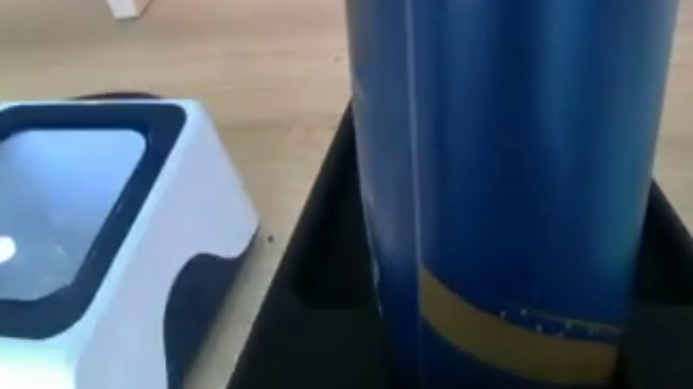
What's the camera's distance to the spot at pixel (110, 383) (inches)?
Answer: about 8.3 in
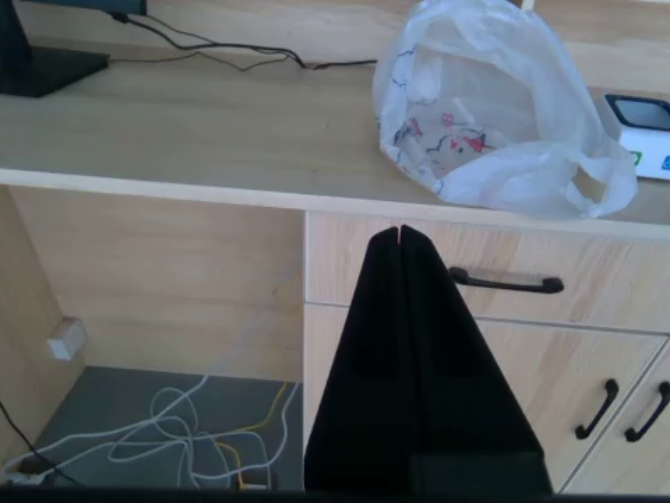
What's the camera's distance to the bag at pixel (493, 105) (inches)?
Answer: about 24.5 in
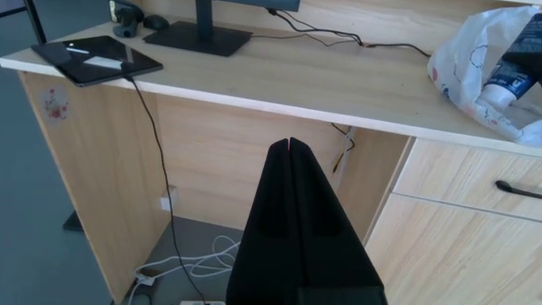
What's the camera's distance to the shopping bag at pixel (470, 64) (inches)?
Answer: about 22.1 in
